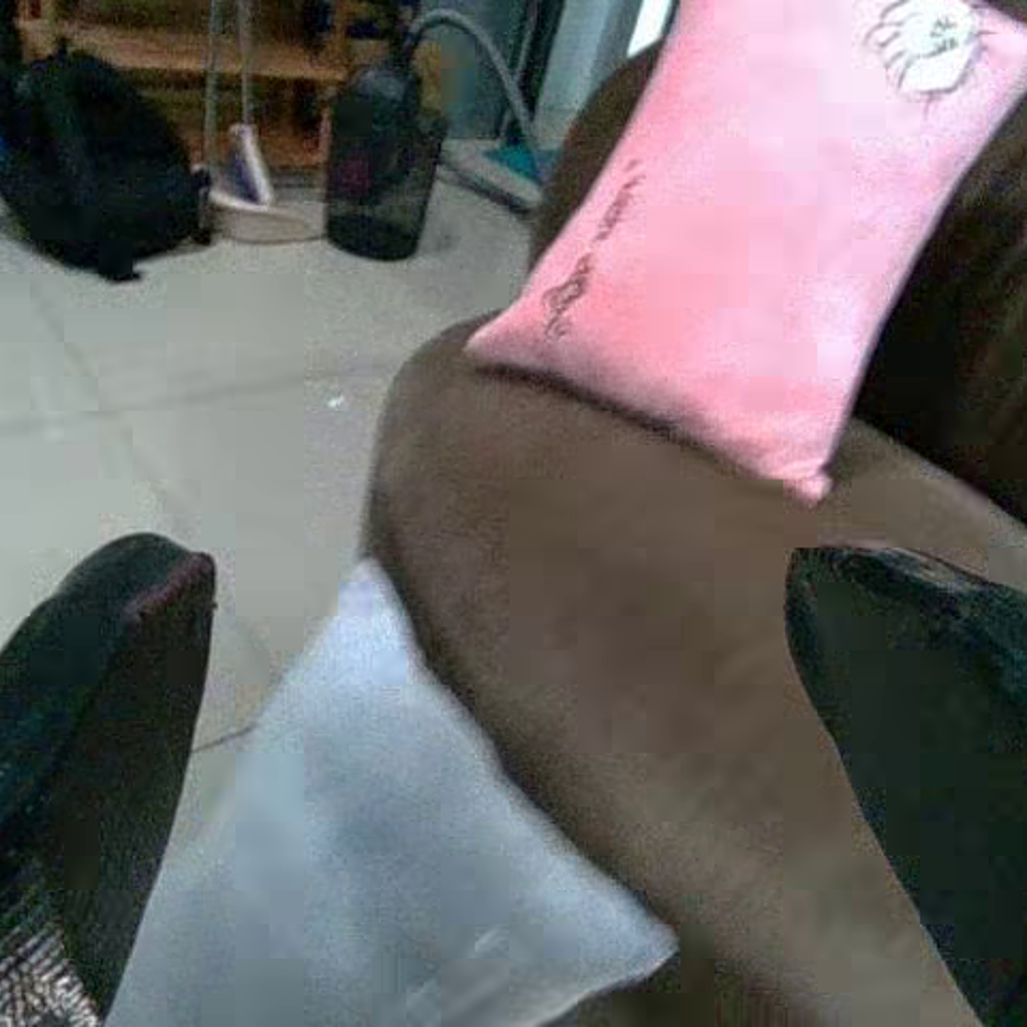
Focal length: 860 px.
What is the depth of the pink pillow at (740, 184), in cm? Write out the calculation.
Real size ≈ 22.2 cm
Endpoints: (630, 125), (906, 272)
Size in pixels = √((906 − 630)² + (272 − 125)²) = 313 px
Distance from the camera = focal length × real size ÷ size in pixels = 860 × 22.2 ÷ 313 = 61.0 cm
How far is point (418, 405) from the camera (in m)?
0.646
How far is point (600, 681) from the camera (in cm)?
45.1
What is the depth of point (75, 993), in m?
0.067
